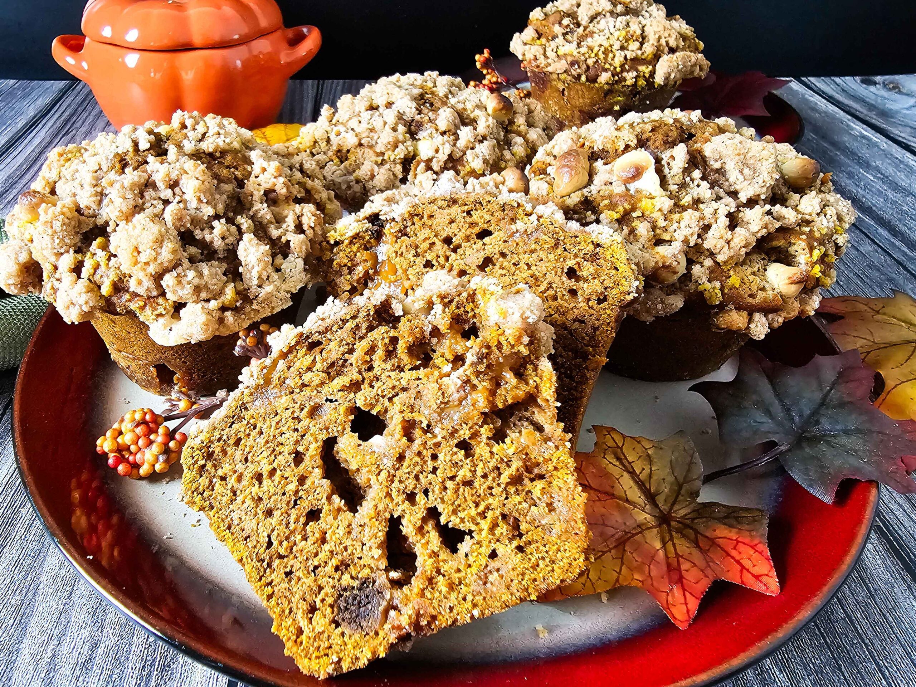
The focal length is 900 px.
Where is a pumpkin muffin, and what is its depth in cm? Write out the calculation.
Location: (396, 470)
Edges: (256, 588), (550, 338)
Span in pixels = sqrt((550 - 256)^2 + (588 - 338)^2) = 386 px
Real span: about 8.4 cm
Depth = focal length * real span / span in pixels = 900 * 8.4 / 386 = 19.6 cm
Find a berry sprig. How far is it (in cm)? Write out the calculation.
Location: (153, 435)
Edges: (108, 463), (227, 392)
Span in pixels = sqrt((227 - 108)^2 + (463 - 392)^2) = 139 px
Real span: about 3.7 cm
Depth = focal length * real span / span in pixels = 900 * 3.7 / 139 = 24.0 cm
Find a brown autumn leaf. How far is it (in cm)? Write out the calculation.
Location: (664, 526)
Edges: (576, 458), (776, 594)
Span in pixels = sqrt((776 - 576)^2 + (594 - 458)^2) = 242 px
Real span: about 5.7 cm
Depth = focal length * real span / span in pixels = 900 * 5.7 / 242 = 21.2 cm
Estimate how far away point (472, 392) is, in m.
0.195
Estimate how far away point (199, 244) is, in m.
0.220
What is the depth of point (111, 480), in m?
0.237
